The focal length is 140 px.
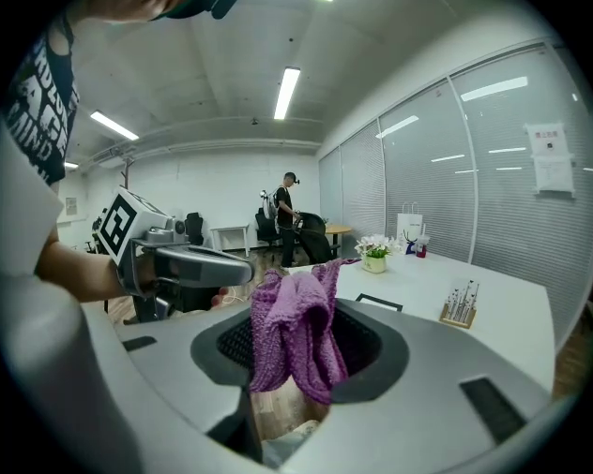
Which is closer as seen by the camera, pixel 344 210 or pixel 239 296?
pixel 239 296

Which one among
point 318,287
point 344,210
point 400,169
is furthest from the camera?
point 344,210

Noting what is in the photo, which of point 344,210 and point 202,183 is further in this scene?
point 202,183

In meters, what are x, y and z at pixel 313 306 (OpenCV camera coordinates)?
(0.009, 0.038, 0.073)

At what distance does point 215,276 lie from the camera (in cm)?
13.1

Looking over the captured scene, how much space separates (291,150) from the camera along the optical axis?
364.0 cm

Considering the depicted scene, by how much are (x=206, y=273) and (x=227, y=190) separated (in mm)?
3994

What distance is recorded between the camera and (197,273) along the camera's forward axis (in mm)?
122

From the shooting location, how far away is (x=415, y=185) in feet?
4.093

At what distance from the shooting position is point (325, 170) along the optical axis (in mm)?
3432

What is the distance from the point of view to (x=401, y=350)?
41 mm

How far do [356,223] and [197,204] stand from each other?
155.22 inches

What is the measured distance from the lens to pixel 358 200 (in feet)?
7.566

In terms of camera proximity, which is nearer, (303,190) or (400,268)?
(400,268)

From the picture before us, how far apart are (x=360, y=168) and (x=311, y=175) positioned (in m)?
1.936

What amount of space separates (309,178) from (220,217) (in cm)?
266.7

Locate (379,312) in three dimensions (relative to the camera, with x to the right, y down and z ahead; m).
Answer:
(0.052, 0.048, 0.076)

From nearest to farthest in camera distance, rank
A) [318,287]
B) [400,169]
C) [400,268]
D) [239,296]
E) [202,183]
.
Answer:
[318,287]
[400,268]
[400,169]
[239,296]
[202,183]

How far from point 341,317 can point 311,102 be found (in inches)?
154.64

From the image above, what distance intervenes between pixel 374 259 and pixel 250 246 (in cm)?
355.5

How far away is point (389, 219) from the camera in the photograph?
1.686 meters

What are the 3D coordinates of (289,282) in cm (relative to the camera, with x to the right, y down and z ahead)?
(-0.5, 3.2, 9.8)

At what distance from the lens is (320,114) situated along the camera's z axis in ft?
9.536
